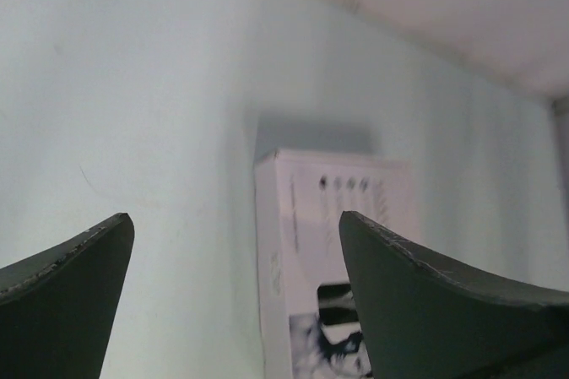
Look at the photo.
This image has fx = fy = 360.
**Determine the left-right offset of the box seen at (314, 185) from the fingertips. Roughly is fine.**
right by 9 cm

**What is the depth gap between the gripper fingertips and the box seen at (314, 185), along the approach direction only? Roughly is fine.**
18 cm

